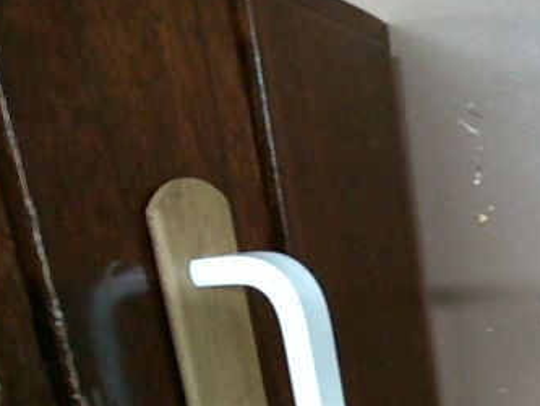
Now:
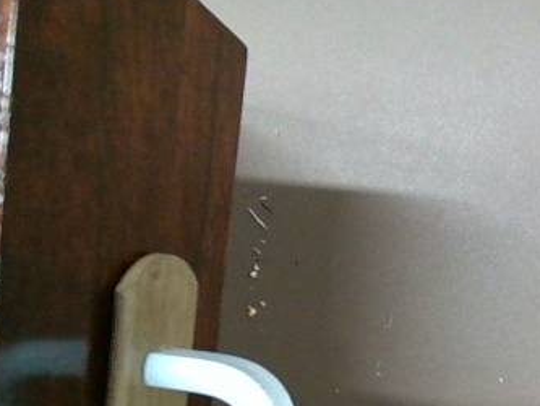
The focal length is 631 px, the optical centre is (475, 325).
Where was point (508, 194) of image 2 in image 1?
out of view
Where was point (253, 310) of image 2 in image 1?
[484, 217]
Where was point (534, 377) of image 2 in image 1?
out of view
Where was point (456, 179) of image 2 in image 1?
out of view
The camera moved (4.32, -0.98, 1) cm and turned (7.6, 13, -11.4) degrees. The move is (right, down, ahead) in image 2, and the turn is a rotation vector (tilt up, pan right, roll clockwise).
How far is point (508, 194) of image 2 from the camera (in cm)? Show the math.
Match in image 1: out of view, so can't triangulate
Estimated depth: about 26.9 cm
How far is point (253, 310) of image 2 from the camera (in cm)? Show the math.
Match in image 1: (484, 217)
Lens distortion: small
With the camera's turn undone = (484, 217) rotated by (-7.6, -13, 11.4) degrees = (354, 290)
Parallax in x = 354 - 253 = 101 px
Pixels from centre = 354 - 475 = -121 px
Depth = (focal length * move right - pixels from centre * move ahead) / parallax = (631 * 4.32 - (-121) * 1) / 101 = (2725.92 - (-121)) / 101 = 2846.92 / 101 = 28.2 cm
